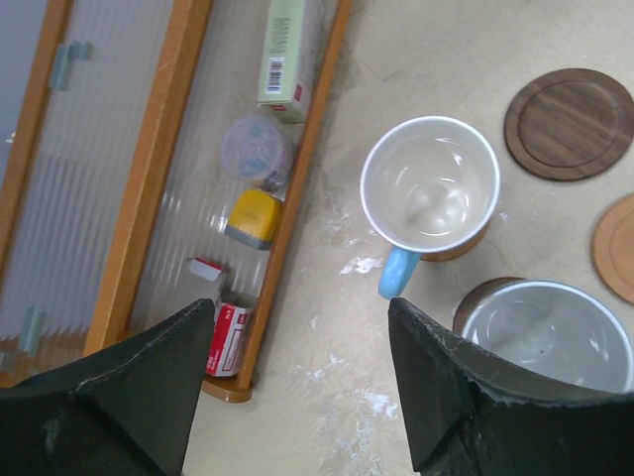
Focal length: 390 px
Prompt: How far apart, point to point, are the green box at column 285, row 55 and the wooden rack at column 149, row 169? Report lengths in m. Leave out the unit.
Response: 0.164

Prompt: How far into the scene is the spot at pixel column 263, row 183, counting from the camera? Report lengths in m. Leave out the unit.
Response: 0.360

Prompt: What's the straight distance from the light blue cup at column 428, row 183 over to the tan coaster at column 616, row 248? Report lengths in m. Leave out the unit.
Response: 0.145

Prompt: Need depth of the green box at column 285, row 55 from the camera. Report lengths in m. Leave out the unit.
Response: 0.332

Prompt: closer to camera: the spot at pixel column 456, row 430 or the desk at column 395, row 59?
Response: spot at pixel column 456, row 430

Prompt: depth from camera for the light blue cup at column 428, row 183
Report lengths in m. Leave out the unit.
Response: 0.324

Prompt: How much further from the camera does the dark brown coaster at column 568, row 124 appear to be than the wooden rack at column 149, row 169? Report lengths in m. Leave out the unit.
Response: 0.053

